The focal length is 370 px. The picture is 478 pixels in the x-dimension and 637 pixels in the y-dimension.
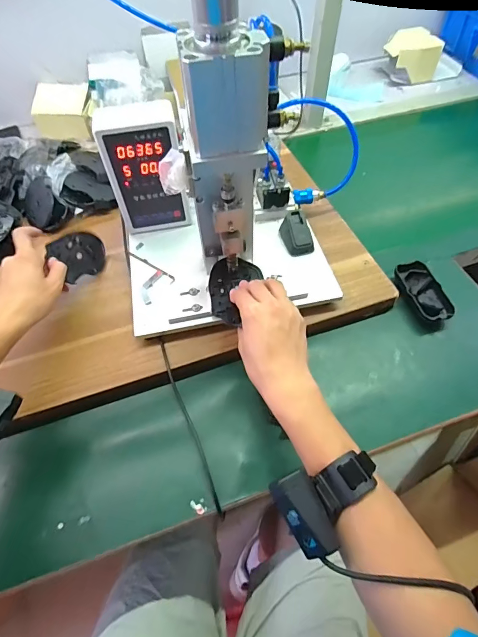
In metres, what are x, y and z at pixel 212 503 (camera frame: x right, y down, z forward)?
(-0.031, 0.219, 0.436)

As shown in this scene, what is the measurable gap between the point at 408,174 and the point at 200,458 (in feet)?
3.690

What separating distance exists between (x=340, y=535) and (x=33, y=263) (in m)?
0.478

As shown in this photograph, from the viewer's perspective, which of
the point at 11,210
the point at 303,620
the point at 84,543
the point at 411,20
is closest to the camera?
the point at 84,543

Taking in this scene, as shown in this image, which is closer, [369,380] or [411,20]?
[369,380]

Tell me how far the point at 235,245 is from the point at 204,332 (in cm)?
14.0

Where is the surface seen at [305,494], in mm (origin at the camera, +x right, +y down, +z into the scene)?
(59, 154, 323)

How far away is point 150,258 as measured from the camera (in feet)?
1.965

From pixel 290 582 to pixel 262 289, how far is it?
16.63 inches

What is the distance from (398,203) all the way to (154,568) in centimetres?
122.0

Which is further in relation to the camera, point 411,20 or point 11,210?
point 411,20

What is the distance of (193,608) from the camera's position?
50.4 centimetres

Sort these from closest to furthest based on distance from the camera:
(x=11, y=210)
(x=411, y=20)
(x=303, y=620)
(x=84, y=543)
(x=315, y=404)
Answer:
(x=315, y=404) < (x=84, y=543) < (x=303, y=620) < (x=11, y=210) < (x=411, y=20)

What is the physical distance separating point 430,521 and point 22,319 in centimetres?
78.0

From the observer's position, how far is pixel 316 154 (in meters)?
0.957

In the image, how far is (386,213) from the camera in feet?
4.147

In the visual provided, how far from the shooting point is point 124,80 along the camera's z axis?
2.786ft

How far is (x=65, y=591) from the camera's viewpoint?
913 mm

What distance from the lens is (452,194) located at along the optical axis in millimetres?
1177

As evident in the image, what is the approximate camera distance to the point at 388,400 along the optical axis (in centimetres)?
49.5

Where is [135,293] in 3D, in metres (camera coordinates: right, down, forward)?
(-0.155, -0.037, 0.552)

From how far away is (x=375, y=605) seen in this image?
305 millimetres

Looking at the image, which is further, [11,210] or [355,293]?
[11,210]
